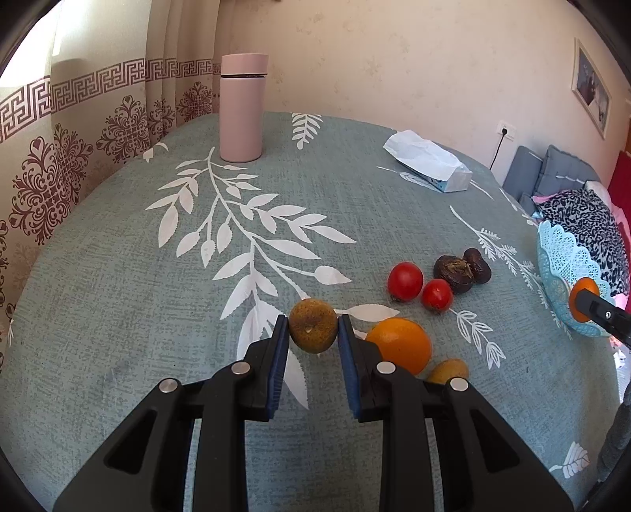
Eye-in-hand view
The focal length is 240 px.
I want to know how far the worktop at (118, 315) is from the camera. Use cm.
12.4cm
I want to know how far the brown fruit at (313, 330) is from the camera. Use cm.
11.0cm
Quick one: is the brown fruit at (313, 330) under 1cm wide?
no
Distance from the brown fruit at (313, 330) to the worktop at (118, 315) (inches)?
5.3in
